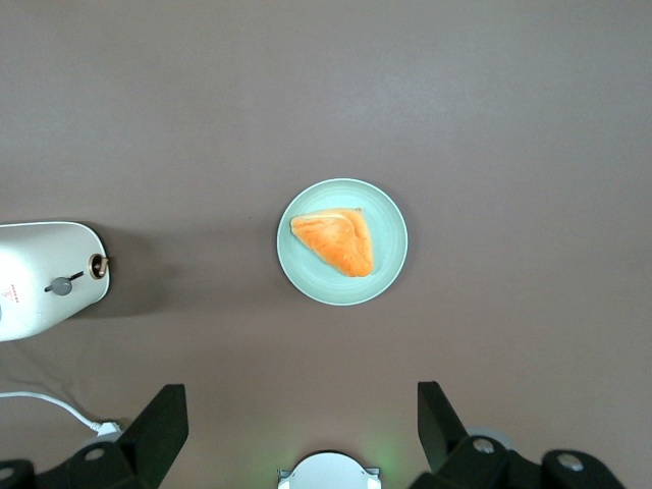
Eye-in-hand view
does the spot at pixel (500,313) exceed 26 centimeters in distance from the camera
Yes.
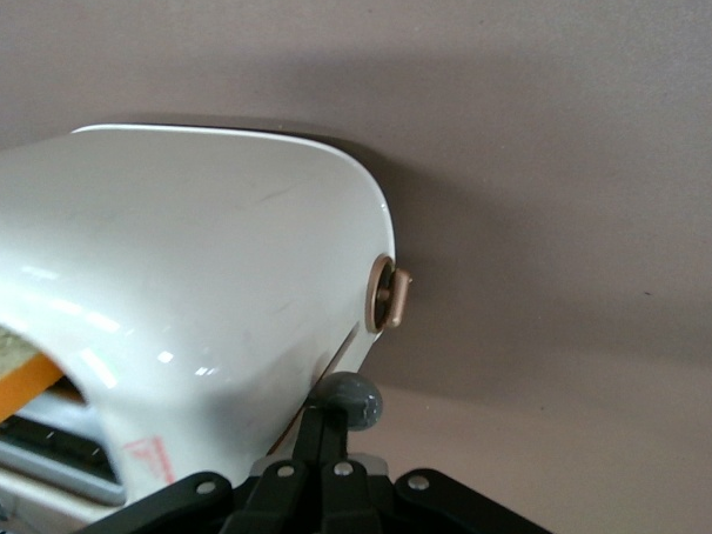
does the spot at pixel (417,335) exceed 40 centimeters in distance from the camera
No.
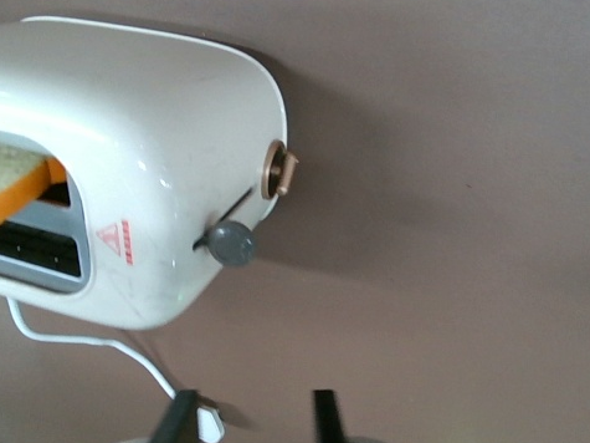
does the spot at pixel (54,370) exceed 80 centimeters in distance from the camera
No.
